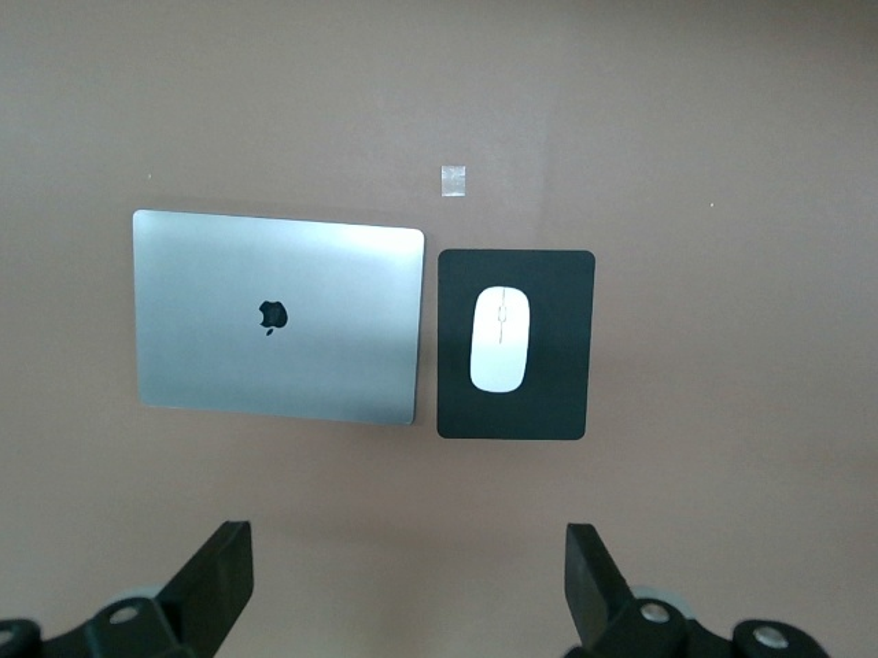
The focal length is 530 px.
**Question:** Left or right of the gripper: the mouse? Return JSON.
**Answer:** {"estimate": "right"}

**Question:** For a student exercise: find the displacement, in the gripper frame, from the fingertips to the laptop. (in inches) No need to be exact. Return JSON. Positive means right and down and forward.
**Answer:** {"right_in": -7, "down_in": -2, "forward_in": 16}

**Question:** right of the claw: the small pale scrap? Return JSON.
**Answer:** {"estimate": true}

